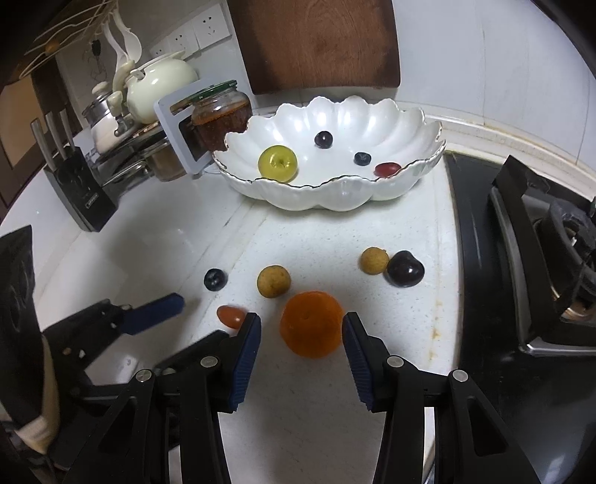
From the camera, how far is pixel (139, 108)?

28.5 centimetres or so.

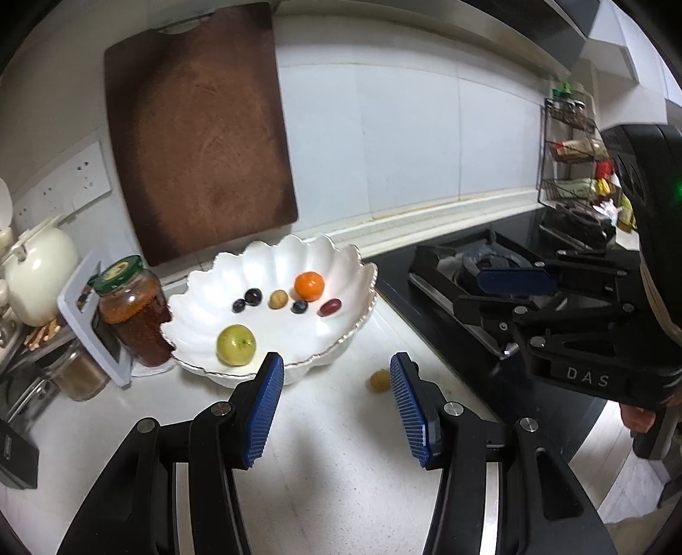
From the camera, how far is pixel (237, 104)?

30.2 centimetres or so.

